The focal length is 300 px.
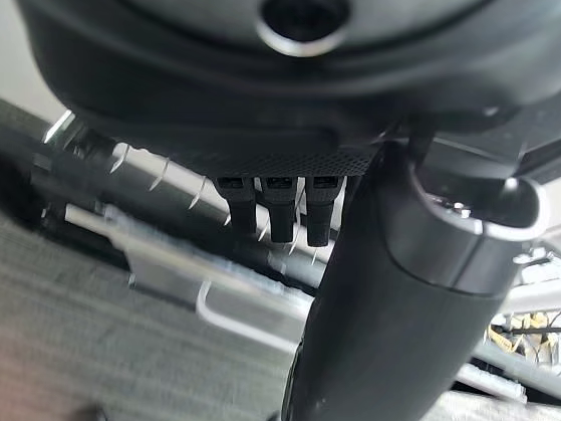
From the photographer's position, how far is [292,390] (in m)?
0.09

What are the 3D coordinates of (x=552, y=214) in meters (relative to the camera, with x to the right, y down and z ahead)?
(0.413, 0.006, 0.430)

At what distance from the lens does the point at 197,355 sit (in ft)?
2.21

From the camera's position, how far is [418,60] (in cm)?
4.8

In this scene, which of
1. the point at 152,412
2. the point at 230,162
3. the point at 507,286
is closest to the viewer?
the point at 507,286

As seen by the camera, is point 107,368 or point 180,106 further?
point 107,368

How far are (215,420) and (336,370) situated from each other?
72.5cm

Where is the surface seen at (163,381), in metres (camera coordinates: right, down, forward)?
(-0.246, 0.360, 0.641)

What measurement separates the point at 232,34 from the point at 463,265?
0.179 feet

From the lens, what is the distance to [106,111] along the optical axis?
0.205 ft

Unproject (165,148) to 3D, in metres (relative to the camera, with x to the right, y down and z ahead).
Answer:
(-0.025, -0.013, 0.069)

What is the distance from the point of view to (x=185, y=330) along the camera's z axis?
2.247 feet

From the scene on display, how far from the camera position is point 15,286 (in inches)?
24.62

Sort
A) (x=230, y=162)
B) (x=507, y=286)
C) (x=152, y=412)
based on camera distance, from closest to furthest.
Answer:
(x=507, y=286) → (x=230, y=162) → (x=152, y=412)

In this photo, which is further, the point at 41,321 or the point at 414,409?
the point at 41,321

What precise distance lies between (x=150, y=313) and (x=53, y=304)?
178 mm

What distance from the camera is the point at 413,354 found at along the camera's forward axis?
0.06m

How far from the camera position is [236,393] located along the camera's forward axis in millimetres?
671

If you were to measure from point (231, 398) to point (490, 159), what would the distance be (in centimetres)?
76.2

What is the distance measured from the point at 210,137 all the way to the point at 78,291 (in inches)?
28.98

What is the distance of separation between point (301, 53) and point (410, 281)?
0.148 ft

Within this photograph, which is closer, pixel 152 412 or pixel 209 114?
pixel 209 114

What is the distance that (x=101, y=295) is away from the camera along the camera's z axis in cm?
66.2
